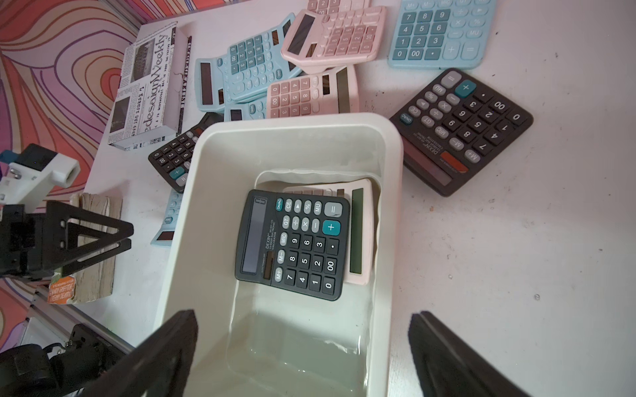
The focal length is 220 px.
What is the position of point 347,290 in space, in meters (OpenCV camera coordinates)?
(0.054, 0.116, 0.300)

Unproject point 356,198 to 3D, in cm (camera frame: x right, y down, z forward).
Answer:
(6.3, 0.0, 28.3)

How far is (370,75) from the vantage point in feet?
1.163

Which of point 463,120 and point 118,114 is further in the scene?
point 118,114

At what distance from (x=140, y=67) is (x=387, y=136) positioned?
0.621 m

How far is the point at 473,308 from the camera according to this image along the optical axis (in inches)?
9.82

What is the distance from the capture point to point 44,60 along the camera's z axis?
1.719ft

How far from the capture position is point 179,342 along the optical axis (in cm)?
8.1

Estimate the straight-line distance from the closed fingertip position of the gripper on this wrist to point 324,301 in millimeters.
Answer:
228

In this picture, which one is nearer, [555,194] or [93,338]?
[555,194]

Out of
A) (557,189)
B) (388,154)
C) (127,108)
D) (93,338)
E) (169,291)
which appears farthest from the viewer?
(127,108)

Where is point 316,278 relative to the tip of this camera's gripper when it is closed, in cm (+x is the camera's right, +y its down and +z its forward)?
(1.1, 4.2, 17.9)

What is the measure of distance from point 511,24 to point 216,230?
1.518ft

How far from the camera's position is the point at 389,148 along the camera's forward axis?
17.7cm

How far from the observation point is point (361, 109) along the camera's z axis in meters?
0.349

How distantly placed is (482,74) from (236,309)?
450 mm

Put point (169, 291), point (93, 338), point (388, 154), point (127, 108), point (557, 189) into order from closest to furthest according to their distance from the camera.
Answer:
point (388, 154) < point (169, 291) < point (557, 189) < point (93, 338) < point (127, 108)

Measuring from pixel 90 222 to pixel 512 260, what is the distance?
1.605 feet

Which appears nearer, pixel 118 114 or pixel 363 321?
pixel 363 321

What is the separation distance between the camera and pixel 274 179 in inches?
13.04

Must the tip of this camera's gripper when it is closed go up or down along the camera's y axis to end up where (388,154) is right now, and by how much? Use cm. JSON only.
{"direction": "up", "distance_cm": 8.3}

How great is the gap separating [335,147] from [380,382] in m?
0.185

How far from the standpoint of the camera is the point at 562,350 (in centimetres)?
21.9

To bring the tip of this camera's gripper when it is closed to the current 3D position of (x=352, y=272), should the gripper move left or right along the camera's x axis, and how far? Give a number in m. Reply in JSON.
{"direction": "right", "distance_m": 0.054}

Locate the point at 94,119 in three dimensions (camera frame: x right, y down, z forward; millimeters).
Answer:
(-592, -205, 619)

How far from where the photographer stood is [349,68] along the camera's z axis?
33.2cm

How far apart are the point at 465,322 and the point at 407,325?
6.2 centimetres
